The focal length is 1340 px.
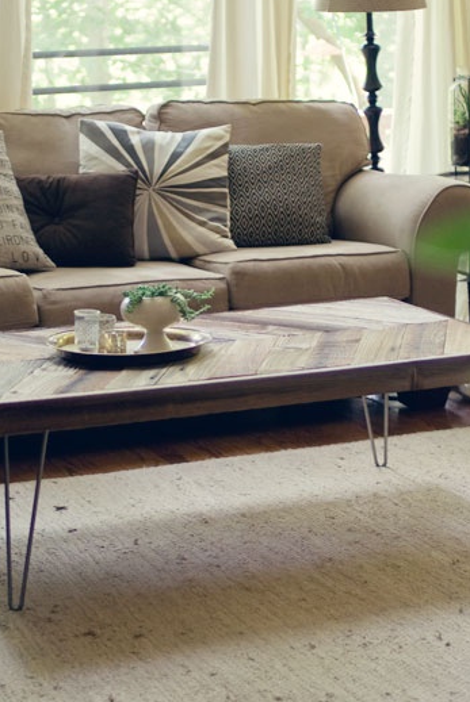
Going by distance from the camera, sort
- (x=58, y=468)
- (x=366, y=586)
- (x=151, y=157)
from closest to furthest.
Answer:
(x=366, y=586) → (x=58, y=468) → (x=151, y=157)

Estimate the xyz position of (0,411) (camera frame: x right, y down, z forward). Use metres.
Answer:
(-0.41, 0.11, 2.37)

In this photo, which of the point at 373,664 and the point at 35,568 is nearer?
the point at 373,664

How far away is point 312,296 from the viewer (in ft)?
12.4

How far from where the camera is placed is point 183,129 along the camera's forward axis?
13.9 ft

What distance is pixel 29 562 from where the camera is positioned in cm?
248

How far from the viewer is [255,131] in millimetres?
4300

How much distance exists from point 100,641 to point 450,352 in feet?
3.07

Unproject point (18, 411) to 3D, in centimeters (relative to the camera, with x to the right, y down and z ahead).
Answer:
(-38, 11, 238)

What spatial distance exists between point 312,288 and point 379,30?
196cm

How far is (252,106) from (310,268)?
0.83 meters

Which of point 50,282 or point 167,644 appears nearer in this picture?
point 167,644

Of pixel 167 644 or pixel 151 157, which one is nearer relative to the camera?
pixel 167 644

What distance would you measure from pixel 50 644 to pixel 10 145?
2.06 metres

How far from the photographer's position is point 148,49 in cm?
499

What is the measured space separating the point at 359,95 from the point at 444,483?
8.09ft

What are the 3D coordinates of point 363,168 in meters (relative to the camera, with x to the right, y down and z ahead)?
(0.43, -0.61, 4.43)

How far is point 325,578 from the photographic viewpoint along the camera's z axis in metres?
2.62

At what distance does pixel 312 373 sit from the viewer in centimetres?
261

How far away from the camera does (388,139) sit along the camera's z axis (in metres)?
5.38

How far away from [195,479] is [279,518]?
365 mm

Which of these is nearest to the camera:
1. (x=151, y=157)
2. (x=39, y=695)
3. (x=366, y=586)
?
(x=39, y=695)

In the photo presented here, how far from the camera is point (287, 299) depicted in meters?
3.76
